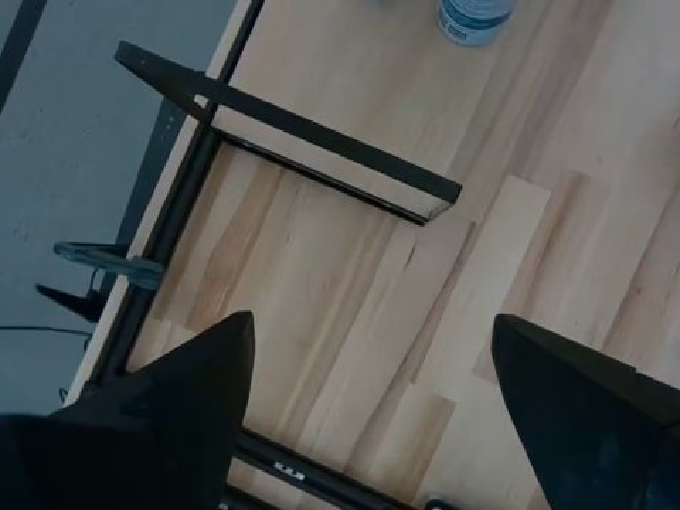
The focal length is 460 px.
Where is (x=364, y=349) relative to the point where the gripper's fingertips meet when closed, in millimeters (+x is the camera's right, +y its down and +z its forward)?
(11, 65, 304)

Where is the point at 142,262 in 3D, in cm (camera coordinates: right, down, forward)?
(-17.4, 0.7, 40.5)

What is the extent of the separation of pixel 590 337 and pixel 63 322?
4.552 ft

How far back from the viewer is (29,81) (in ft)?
4.419

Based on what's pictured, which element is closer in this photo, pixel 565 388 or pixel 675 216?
pixel 565 388

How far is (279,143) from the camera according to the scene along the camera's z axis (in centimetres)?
37.7

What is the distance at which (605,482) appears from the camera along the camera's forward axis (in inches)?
2.80

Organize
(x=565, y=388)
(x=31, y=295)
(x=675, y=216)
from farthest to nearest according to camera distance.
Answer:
1. (x=31, y=295)
2. (x=675, y=216)
3. (x=565, y=388)

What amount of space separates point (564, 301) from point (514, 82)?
0.650 ft

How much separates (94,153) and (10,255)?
0.392m

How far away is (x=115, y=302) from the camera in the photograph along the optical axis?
41.7cm

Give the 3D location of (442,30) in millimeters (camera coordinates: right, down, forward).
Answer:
(82, -179, 365)

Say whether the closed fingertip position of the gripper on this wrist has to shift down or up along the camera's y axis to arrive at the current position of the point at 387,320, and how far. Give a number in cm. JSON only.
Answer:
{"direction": "down", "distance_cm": 3.9}

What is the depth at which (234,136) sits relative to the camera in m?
0.390

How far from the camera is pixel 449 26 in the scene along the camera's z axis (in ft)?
1.131

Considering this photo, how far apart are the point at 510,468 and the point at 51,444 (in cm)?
43.9

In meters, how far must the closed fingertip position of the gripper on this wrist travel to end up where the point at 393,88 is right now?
0.305

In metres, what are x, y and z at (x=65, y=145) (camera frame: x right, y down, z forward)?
(-0.795, -0.319, 1.333)

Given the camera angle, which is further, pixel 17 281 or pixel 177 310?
pixel 17 281

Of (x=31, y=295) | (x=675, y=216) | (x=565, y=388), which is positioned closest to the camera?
(x=565, y=388)

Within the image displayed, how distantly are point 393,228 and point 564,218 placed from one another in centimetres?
15.0

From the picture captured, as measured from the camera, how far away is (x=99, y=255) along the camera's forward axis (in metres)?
0.389

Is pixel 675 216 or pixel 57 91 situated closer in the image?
pixel 675 216

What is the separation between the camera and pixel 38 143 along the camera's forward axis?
134.1cm

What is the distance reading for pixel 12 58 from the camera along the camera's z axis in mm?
1353

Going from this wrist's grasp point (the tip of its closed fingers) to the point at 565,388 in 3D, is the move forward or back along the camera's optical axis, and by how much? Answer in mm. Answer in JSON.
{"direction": "back", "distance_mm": 29}

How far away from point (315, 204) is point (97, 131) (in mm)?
1173
